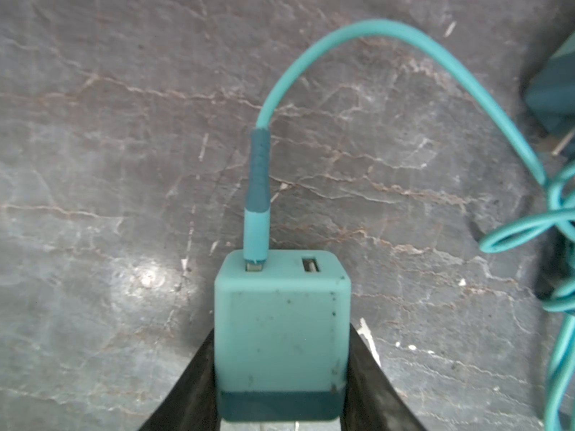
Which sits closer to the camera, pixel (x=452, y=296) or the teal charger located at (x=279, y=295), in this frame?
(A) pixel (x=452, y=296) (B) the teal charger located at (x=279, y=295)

B

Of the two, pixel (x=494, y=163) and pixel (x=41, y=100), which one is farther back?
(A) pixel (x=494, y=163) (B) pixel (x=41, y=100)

A

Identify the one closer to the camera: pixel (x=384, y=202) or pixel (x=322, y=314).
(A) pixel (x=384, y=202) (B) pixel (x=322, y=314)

B

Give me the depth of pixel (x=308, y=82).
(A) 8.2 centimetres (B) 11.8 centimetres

A

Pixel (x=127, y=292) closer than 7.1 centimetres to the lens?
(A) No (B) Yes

A

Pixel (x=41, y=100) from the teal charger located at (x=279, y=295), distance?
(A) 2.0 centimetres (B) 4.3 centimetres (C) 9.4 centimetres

C

